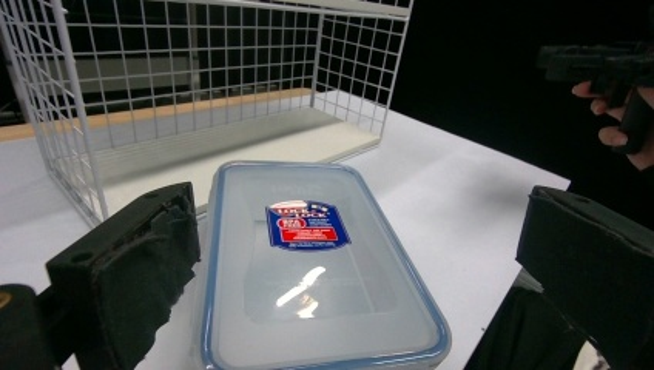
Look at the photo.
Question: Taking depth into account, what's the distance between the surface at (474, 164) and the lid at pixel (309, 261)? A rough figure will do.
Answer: It comes to 42 cm.

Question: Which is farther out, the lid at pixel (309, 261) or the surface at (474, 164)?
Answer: The surface at (474, 164) is farther.

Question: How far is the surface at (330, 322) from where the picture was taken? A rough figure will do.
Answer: About 16 cm.

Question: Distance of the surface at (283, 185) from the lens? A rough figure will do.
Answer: Looks like 26 cm.

